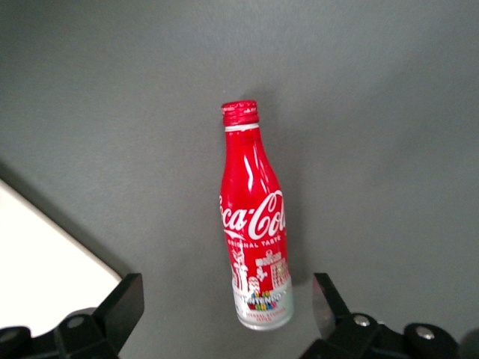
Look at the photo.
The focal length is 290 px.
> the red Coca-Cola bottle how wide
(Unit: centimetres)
4.5 cm
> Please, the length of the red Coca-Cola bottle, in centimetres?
17.0 cm
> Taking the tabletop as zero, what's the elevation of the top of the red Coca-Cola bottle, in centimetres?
6.9 cm
